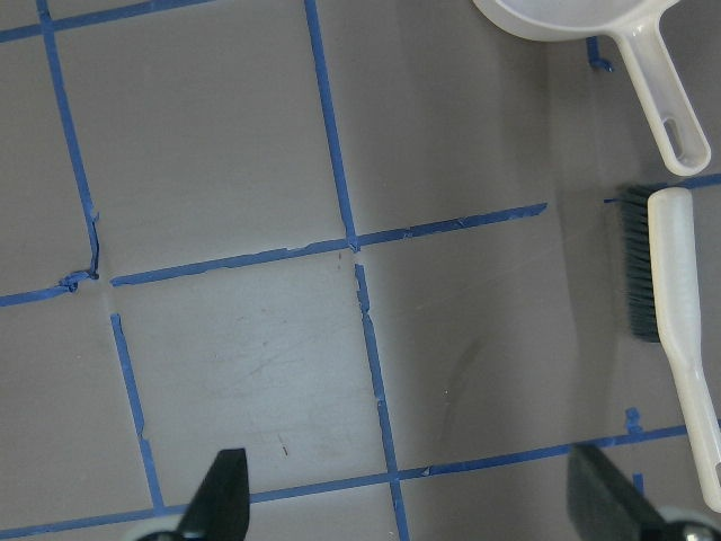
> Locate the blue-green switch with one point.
I'd need a view that shows the blue-green switch, and this one doesn't.
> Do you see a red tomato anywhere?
no
